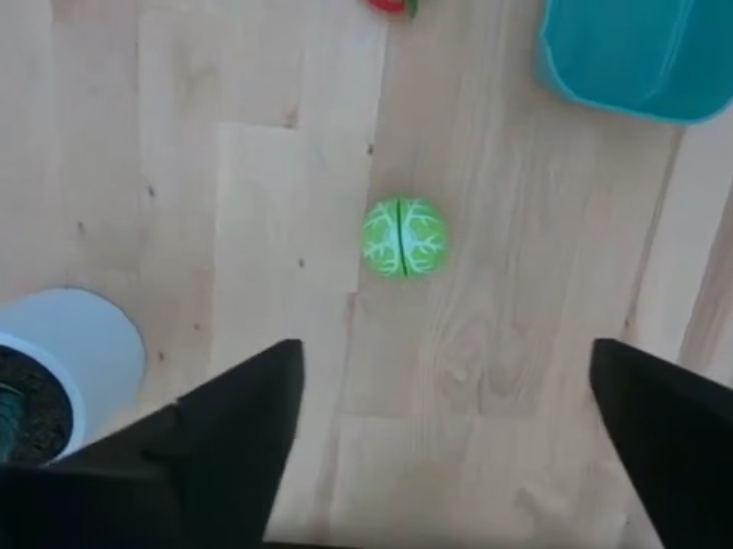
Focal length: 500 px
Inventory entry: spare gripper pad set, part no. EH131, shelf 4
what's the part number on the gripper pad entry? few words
Part no. EH131
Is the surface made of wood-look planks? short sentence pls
Yes, it has a light wood-grain plank look.
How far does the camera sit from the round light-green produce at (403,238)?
0.278 m.
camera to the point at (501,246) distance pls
0.315 m.
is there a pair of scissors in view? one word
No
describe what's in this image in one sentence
A wrist or gripper camera looks down at a light wooden surface with a round green cabbage-like toy in the middle, a teal container, part of a red object with a green bit, a white pot of dark soil, and black gripper fingers at the bottom.
